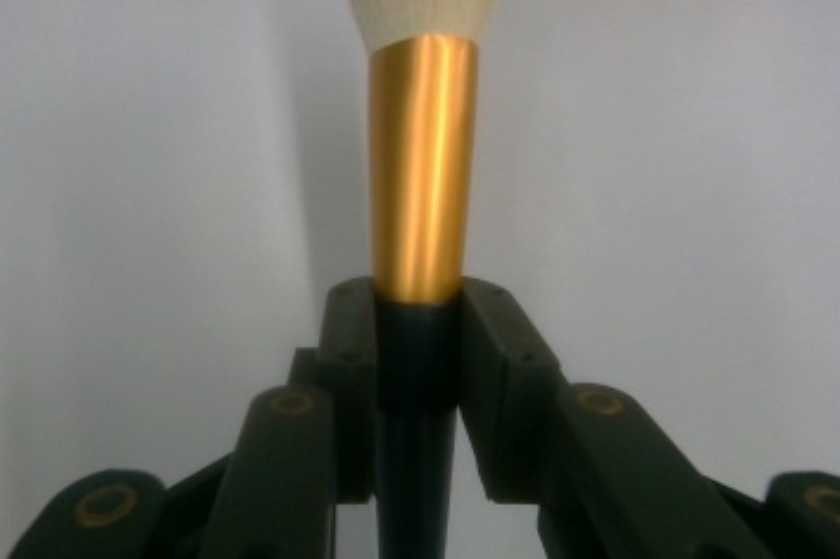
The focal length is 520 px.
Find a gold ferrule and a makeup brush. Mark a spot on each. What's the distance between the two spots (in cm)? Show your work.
Gold ferrule: at (424, 70), depth ≈ 8.0 cm
Makeup brush: at (420, 32), depth ≈ 8.0 cm
Gap across the image ≈ 0.6 cm
Depth gap = 8.0 - 8.0 = 0.0 cm
Straight-line distance = √(gap across the image² + depth gap²) = √(0.6² + 0.0²) = 0.6 cm
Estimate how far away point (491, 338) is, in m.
0.077
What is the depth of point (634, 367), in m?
0.154
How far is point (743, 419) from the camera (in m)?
0.156
